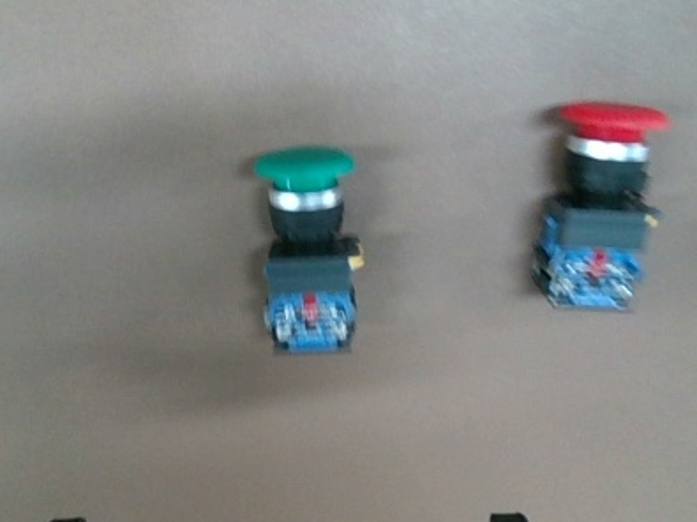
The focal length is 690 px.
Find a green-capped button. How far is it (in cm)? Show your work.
Location: (297, 170)
Edge pixels: (254, 169), (353, 169)
Apparent size = 353 - 254 = 99 px
True size: about 3.7 cm
Depth = focal length * true size / apparent size = 690 * 3.7 / 99 = 25.8 cm
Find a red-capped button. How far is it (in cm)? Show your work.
Location: (609, 122)
Edge pixels: (570, 122), (667, 122)
Apparent size = 667 - 570 = 97 px
True size: about 3.4 cm
Depth = focal length * true size / apparent size = 690 * 3.4 / 97 = 24.2 cm
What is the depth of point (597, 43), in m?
0.262
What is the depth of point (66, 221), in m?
0.285
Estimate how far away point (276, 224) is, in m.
0.264
